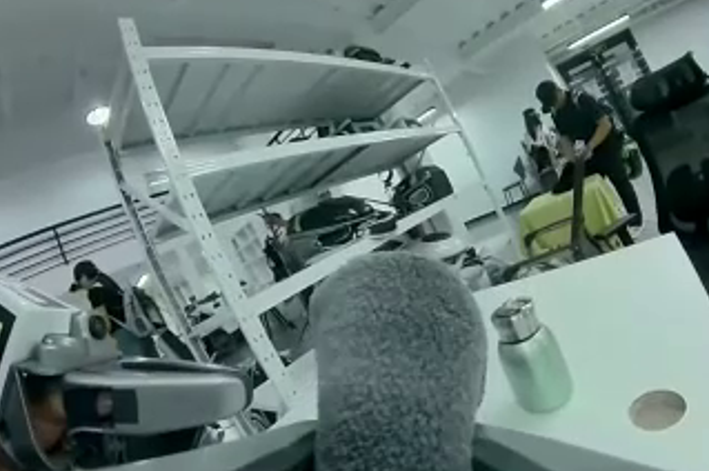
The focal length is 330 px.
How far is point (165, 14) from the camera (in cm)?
166.4
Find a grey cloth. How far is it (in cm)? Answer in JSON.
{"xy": [398, 336], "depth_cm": 7.6}
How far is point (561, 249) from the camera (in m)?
1.335
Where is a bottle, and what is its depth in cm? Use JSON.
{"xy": [532, 358], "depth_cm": 35.6}
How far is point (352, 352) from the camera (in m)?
0.075
